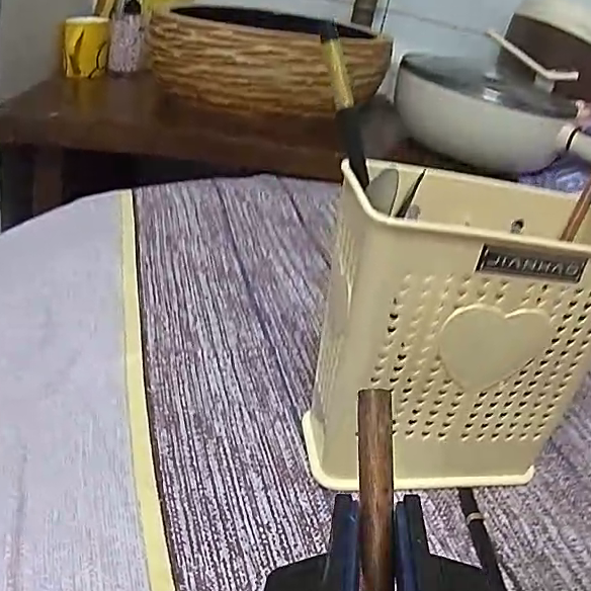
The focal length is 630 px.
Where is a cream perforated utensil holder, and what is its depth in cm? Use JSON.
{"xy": [455, 348], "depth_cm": 28.0}
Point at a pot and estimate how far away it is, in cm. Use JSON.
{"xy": [486, 110], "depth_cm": 79.2}
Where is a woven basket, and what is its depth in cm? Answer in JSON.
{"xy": [263, 60], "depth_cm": 74.4}
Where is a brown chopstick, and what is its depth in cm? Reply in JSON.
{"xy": [374, 449], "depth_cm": 12.0}
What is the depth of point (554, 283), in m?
0.27
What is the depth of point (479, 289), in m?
0.26
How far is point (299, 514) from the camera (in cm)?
30.3
